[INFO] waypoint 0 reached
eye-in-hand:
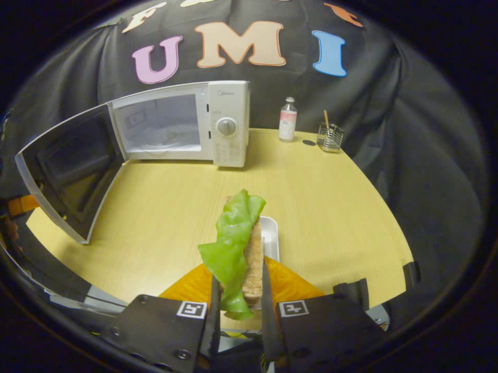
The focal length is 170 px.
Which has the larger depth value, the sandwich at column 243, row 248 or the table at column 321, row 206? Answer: The table
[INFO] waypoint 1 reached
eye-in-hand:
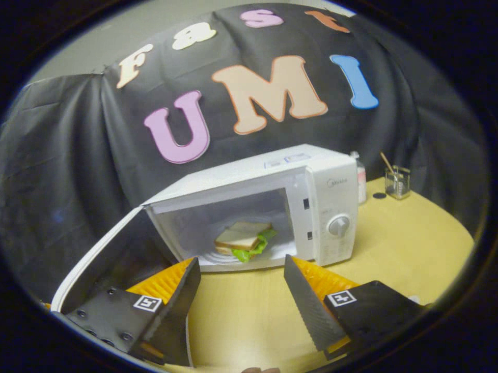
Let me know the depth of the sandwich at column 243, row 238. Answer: Roughly 35.2 centimeters
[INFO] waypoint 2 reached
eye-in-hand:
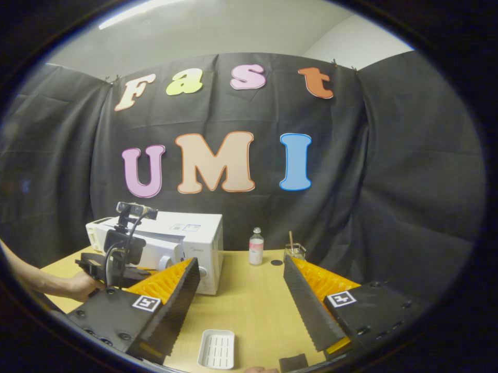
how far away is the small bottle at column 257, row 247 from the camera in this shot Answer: Roughly 63.4 centimeters
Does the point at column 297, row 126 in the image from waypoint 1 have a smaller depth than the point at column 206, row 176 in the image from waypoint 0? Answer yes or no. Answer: No
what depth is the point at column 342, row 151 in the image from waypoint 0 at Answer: Roughly 57.5 centimeters
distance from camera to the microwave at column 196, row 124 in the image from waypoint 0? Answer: Roughly 39.0 centimeters
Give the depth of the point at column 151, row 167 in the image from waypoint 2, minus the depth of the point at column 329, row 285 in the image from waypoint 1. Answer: 63.4 centimeters
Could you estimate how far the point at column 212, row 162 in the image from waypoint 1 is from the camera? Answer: Roughly 60.9 centimeters
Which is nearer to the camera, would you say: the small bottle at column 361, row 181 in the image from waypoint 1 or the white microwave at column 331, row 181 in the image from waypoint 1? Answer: The white microwave
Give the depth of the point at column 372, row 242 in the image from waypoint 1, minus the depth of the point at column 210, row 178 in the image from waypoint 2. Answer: -44.8 centimeters
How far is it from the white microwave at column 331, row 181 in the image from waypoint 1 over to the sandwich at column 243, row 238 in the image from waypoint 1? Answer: Roughly 23.1 centimeters
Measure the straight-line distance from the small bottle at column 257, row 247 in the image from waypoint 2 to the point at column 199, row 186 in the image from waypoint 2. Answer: Roughly 40.3 centimeters
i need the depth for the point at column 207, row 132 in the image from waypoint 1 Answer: Roughly 57.2 centimeters
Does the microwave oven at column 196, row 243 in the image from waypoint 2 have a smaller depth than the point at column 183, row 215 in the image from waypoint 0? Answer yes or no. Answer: No
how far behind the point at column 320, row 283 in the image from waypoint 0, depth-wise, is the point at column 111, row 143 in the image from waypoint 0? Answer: Roughly 14.4 centimeters
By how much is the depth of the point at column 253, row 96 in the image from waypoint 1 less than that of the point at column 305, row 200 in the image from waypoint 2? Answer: 26.7 centimeters
